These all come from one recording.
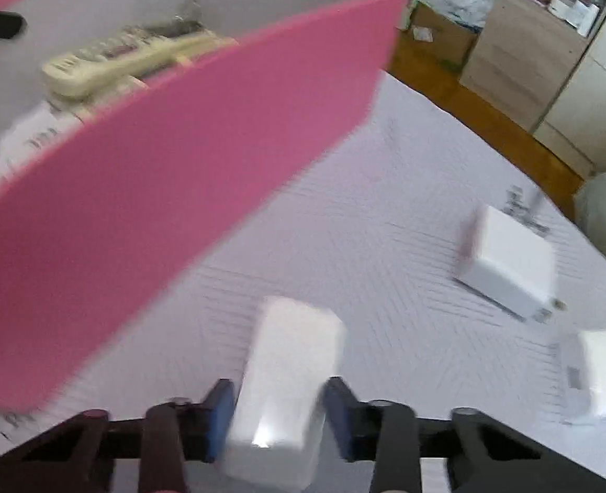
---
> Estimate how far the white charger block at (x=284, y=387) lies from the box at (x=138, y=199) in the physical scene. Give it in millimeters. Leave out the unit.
83
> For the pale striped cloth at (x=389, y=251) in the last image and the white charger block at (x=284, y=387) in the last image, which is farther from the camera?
pale striped cloth
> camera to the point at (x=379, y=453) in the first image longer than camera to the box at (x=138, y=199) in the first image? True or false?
False
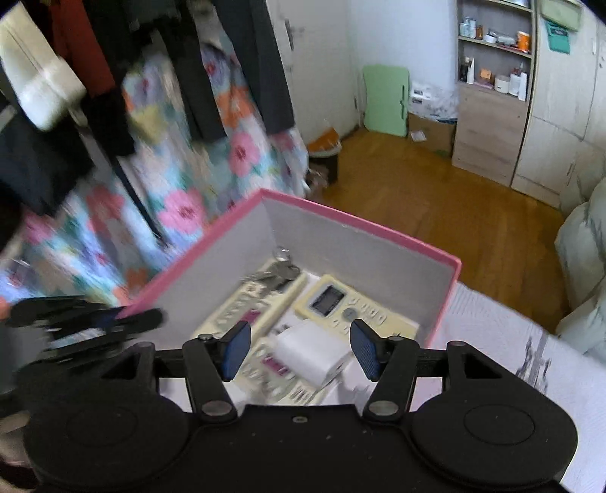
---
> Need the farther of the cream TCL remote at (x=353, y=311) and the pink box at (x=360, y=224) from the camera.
cream TCL remote
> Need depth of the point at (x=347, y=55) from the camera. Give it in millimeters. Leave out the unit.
1714
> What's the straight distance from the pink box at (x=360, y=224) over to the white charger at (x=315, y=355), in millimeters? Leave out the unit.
117
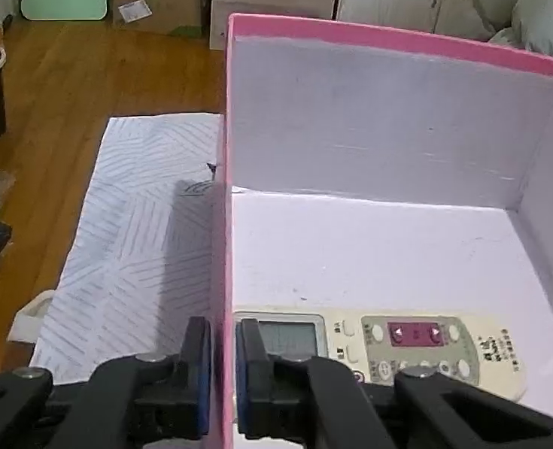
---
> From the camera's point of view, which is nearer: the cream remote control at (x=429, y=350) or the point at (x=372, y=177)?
cream remote control at (x=429, y=350)
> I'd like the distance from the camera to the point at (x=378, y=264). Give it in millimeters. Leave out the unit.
307
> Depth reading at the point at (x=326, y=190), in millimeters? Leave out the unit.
337
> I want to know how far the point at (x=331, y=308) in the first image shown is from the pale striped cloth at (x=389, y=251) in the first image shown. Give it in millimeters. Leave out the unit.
52
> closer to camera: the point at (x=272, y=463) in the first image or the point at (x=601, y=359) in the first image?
point at (x=272, y=463) in the first image
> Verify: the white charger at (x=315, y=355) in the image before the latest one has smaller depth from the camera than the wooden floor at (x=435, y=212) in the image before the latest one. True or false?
True
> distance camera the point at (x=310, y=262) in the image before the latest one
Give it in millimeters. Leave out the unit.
327
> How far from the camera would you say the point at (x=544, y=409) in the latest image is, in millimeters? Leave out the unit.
248
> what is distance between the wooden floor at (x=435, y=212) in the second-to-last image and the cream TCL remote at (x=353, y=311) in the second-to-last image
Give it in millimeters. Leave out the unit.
1382
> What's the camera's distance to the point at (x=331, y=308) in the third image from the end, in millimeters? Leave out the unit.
195
